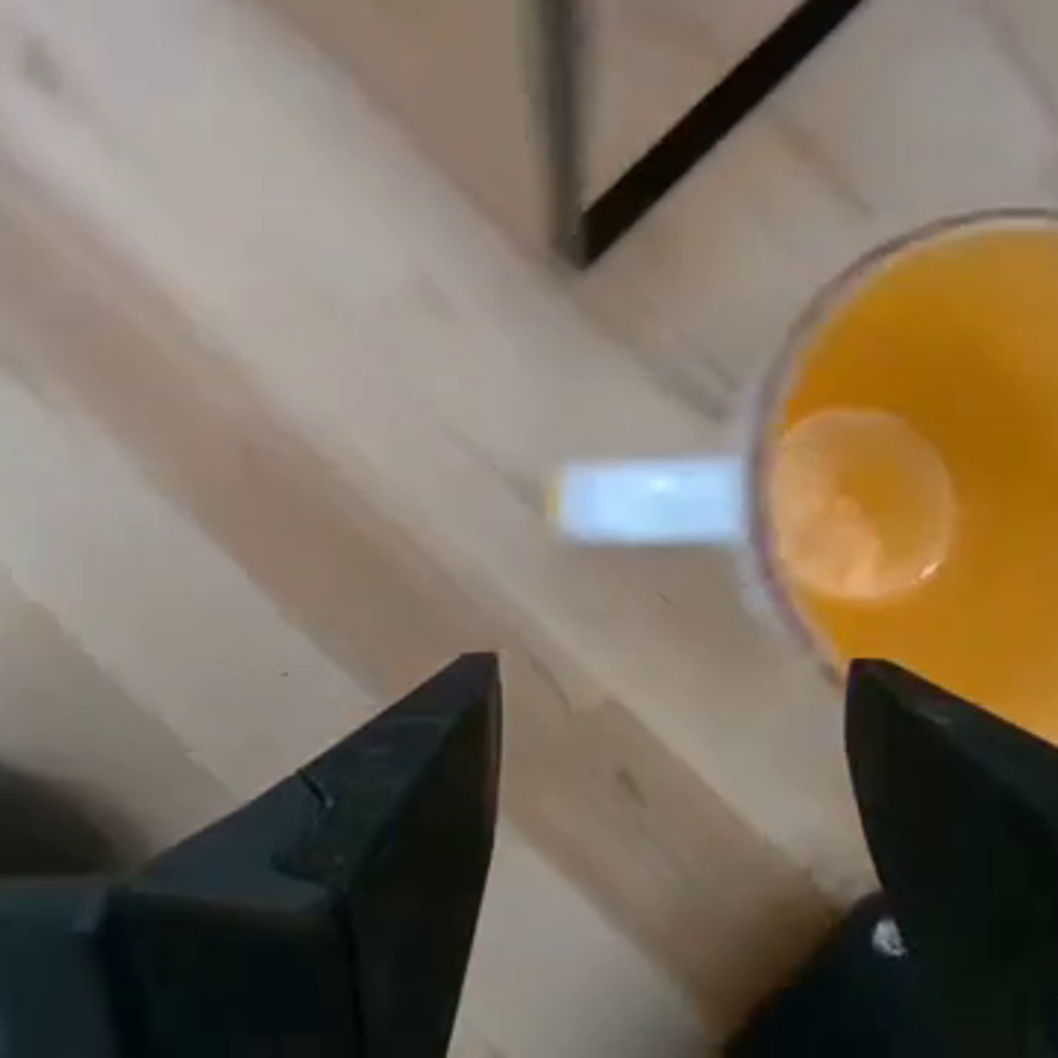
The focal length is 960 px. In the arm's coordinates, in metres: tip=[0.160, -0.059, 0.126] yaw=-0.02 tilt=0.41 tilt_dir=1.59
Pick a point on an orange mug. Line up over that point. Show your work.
Orange mug: pixel (997, 498)
Going straight down, the gripper lands at: (647, 642)
Gap right in the image ≈ 0.073 m
Gap up in the image ≈ 0.031 m
Image right, in the arm's axes = (cos(yaw), sin(yaw)) = (cos(-0.02), sin(-0.02)) = (1.000, -0.020)
Image up, in the arm's axes = (-sin(yaw), cos(yaw)) = (0.020, 1.000)
Move = gap right · image right + gap up · image up = 0.073 · (1.000, -0.020) + 0.031 · (0.020, 1.000) = (0.074, 0.030) m
New position = tip + move = (0.160, -0.059) + (0.074, 0.030) = (0.234, -0.029) m
Distance to move = √(0.074² + 0.030²) = 0.080 m
Lined up before the move (within 0.02 m)? 0.080 ≥ 0.02, so no
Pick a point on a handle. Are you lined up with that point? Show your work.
Handle: pixel (645, 501)
Going straight down, the gripper lands at: (647, 642)
Gap right in the image ≈ -0.001 m
Gap up in the image ≈ 0.032 m
Image right, in the arm's axes = (cos(yaw), sin(yaw)) = (cos(-0.02), sin(-0.02)) = (1.000, -0.020)
Image up, in the arm's axes = (-sin(yaw), cos(yaw)) = (0.020, 1.000)
Move = gap right · image right + gap up · image up = -0.001 · (1.000, -0.020) + 0.032 · (0.020, 1.000) = (0.000, 0.032) m
New position = tip + move = (0.160, -0.059) + (0.000, 0.032) = (0.160, -0.027) m
Distance to move = √(0.000² + 0.032²) = 0.032 m
Lined up (within 0.02 m)? 0.032 ≥ 0.02, so no
